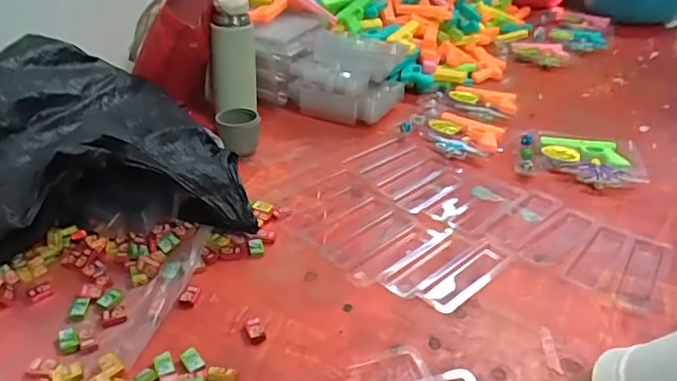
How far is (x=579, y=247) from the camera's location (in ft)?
2.15

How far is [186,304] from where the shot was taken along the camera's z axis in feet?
1.82

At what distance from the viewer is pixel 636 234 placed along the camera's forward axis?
0.68 metres

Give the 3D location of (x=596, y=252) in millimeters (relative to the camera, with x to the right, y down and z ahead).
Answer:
(300, 72, 648)

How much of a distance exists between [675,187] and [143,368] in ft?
2.38

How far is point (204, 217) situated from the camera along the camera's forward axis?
0.65m

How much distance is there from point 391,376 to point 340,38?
24.69 inches

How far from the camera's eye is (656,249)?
2.147 ft

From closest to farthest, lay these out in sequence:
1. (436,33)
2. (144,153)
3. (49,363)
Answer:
(49,363) < (144,153) < (436,33)

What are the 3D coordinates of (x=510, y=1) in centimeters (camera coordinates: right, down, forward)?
(42.3, -47.2, 135.6)

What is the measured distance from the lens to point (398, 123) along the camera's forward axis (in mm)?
882

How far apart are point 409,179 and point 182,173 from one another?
1.088 ft

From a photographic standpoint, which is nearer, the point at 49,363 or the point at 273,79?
the point at 49,363

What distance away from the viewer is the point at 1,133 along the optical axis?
60.5cm

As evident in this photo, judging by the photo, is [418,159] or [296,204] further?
[418,159]

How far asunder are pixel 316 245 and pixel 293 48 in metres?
0.43

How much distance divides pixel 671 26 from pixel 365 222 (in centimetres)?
112.1

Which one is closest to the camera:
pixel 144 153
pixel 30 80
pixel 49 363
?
pixel 49 363

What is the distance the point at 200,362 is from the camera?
1.604ft

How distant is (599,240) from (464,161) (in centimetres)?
21.5

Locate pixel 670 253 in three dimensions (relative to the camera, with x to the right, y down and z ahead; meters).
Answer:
(0.378, 0.072, 0.643)

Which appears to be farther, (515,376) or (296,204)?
(296,204)

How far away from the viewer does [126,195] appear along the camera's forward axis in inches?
25.31
